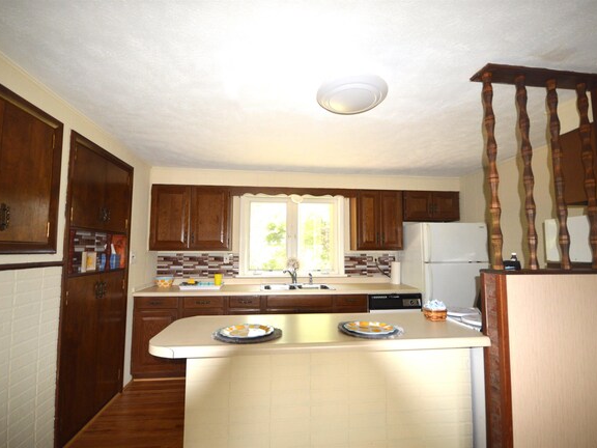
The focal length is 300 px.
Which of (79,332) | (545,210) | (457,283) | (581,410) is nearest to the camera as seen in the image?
(581,410)

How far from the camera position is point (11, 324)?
1621 mm

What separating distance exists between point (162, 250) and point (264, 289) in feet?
4.32

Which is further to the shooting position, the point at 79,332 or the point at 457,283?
the point at 457,283

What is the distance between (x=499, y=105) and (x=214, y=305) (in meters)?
3.13

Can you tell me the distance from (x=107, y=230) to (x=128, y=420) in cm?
158

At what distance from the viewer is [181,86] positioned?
184 cm

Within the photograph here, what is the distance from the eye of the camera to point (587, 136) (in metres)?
1.59

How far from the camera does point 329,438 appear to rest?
1.51m

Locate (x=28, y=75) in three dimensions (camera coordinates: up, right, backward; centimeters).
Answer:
(87, -157, -171)

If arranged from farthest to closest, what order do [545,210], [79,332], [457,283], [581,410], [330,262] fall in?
[330,262] > [457,283] > [545,210] > [79,332] > [581,410]

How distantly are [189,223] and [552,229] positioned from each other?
11.2 feet

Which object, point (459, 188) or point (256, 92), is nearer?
point (256, 92)

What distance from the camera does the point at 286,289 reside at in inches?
138

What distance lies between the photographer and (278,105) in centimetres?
209

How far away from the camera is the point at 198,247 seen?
3.58 meters

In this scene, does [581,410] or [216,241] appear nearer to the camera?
[581,410]

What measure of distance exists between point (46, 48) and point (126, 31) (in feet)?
1.65

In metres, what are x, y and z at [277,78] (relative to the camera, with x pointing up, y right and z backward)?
(0.85, -0.13, -1.75)

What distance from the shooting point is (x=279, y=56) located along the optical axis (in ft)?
5.10

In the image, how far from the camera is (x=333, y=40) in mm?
1428

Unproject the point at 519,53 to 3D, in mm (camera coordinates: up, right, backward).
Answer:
(855, 1109, -1518)

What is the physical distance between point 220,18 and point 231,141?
154cm
